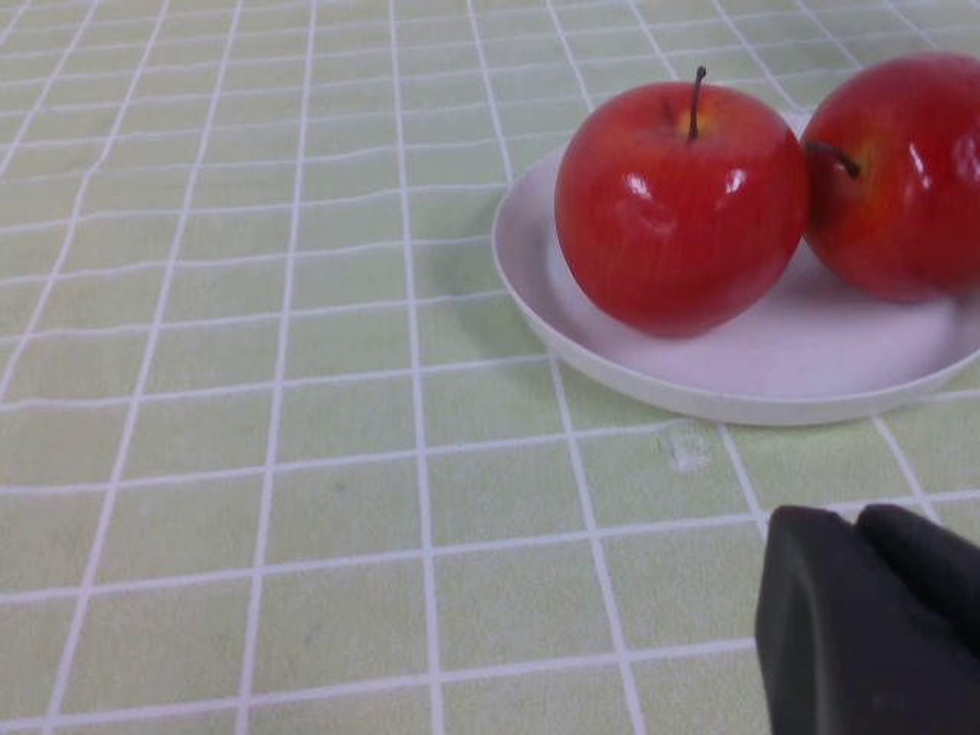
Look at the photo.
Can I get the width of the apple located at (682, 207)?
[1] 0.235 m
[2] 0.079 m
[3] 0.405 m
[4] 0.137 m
2
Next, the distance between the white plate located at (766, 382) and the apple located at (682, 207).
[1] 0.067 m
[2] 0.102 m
1
